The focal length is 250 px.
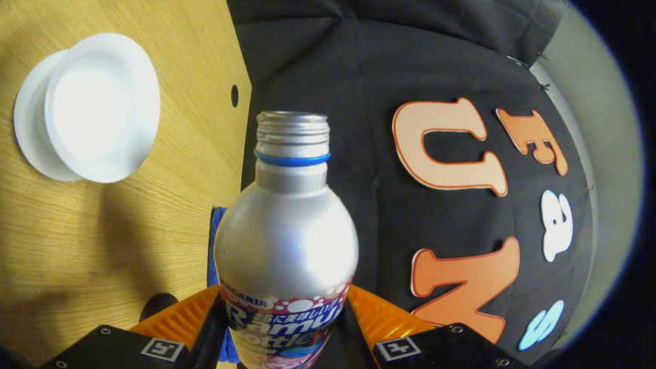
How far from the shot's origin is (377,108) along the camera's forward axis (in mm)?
547

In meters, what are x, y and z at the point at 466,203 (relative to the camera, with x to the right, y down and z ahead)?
(0.319, 0.049, 0.484)

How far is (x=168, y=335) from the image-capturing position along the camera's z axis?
2.60 inches

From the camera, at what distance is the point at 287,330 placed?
0.289 ft

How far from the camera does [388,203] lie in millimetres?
492

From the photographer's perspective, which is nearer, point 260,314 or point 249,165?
point 260,314

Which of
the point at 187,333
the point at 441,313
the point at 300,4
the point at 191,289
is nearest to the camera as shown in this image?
the point at 187,333

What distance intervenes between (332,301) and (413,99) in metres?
0.605

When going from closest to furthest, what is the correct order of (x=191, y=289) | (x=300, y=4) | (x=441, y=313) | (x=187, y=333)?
(x=187, y=333)
(x=191, y=289)
(x=441, y=313)
(x=300, y=4)

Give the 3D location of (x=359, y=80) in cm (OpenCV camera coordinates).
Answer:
(9.1, -29.4, 55.6)

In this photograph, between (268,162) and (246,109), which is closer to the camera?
(268,162)

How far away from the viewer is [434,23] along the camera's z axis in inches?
21.29

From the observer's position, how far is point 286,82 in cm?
55.5

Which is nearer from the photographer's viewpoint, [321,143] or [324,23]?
[321,143]

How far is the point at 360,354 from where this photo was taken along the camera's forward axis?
0.074 meters

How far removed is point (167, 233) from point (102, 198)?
0.334 feet

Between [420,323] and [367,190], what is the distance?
41.8 centimetres

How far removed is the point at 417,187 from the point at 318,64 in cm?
41.0

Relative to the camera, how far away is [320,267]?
82mm

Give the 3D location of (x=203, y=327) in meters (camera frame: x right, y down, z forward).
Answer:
(-0.051, 0.074, 0.079)

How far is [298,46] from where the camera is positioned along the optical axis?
0.545 m

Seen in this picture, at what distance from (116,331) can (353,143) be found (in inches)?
20.86

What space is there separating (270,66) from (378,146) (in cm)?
36.5
